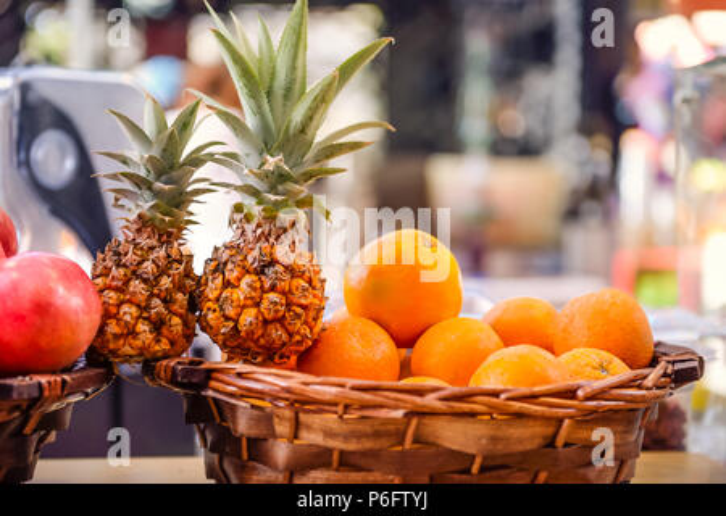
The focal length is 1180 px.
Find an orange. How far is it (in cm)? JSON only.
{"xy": [404, 284], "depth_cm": 88.9}
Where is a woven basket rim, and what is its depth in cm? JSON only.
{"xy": [429, 395], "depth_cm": 72.0}
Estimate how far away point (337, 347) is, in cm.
83.9
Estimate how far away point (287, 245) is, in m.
0.84
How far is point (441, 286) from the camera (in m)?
0.90
